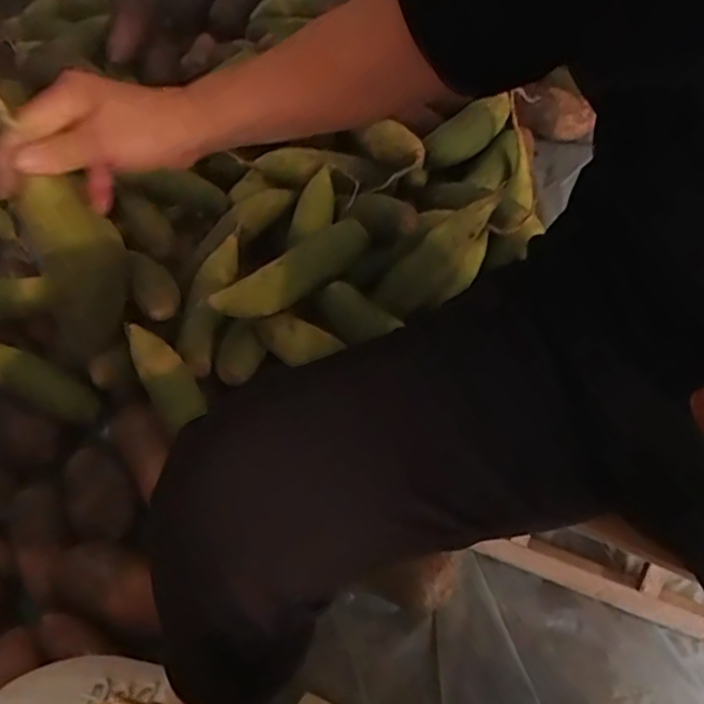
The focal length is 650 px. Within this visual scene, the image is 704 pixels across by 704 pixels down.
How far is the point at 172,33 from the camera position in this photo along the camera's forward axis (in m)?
1.266

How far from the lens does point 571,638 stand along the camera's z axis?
65.7cm

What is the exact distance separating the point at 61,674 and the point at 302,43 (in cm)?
56.1

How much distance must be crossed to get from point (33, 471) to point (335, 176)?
1.708 ft

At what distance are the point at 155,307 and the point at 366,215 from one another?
0.280 m

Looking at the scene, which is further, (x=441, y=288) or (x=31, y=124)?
(x=441, y=288)

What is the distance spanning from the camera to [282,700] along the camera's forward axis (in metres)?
0.622

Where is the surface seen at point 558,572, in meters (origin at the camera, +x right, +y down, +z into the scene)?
(0.223, 0.238, 0.682)

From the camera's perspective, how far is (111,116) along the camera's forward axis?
0.420m

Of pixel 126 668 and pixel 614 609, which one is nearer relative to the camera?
pixel 126 668

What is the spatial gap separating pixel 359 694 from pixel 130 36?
1.142 m

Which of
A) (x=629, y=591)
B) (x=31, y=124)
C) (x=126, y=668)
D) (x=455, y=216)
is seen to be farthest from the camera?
(x=455, y=216)

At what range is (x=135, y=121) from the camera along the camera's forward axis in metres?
0.421

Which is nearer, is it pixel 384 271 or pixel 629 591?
pixel 629 591

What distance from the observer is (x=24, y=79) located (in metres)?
1.191

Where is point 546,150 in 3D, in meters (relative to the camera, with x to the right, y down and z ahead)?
(0.329, -0.340, 1.095)

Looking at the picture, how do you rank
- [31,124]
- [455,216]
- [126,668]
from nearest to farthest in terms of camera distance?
[31,124] < [126,668] < [455,216]

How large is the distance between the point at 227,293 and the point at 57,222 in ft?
0.987

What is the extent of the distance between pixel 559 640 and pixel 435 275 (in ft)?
1.406

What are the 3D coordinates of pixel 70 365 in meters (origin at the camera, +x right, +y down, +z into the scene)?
(-0.343, 0.017, 0.805)

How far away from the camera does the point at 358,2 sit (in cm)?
42.9

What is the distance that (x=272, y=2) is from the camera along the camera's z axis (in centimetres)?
132.4

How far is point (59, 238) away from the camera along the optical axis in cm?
47.1
